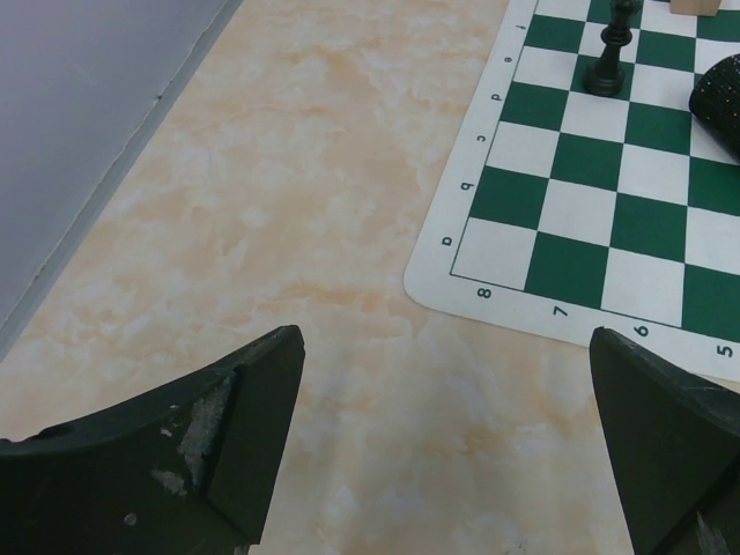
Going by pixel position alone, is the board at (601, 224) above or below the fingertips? above
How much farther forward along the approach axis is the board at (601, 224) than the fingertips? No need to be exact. 4 in
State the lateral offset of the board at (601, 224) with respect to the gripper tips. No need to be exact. 3 in right
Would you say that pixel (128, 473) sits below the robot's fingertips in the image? yes
